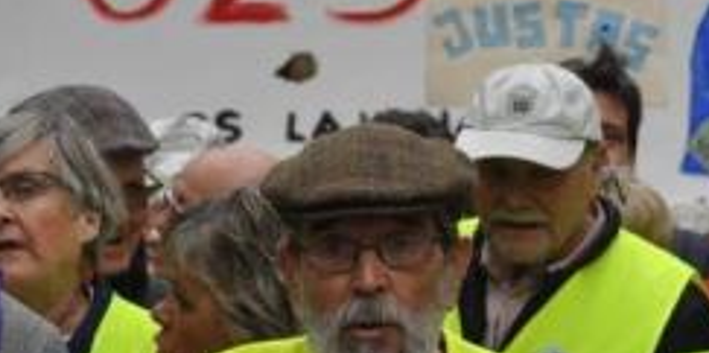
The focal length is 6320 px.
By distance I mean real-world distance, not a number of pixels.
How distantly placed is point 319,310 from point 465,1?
812 centimetres

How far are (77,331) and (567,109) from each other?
49.8 inches

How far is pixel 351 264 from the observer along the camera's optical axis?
915 centimetres

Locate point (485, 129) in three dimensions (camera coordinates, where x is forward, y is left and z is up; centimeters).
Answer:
(1296, -27, 10)

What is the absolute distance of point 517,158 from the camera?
1274 centimetres

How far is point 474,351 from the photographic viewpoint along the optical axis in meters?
9.40

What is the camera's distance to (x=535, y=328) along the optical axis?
12439 millimetres

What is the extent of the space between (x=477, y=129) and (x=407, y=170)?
3923mm

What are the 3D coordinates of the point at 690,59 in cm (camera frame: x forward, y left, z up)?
(1731, -92, 32)

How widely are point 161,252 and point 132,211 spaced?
9.96ft

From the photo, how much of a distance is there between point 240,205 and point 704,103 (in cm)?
627

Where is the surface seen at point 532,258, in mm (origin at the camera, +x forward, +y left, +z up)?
(12594, -355, -163)

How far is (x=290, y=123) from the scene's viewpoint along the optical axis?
685 inches

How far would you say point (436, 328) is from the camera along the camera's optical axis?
9181mm

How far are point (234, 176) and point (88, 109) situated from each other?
1.03 metres

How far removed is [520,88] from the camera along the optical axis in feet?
42.5

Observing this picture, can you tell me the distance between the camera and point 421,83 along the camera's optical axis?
17373 millimetres

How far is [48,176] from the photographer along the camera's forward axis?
12.4 meters
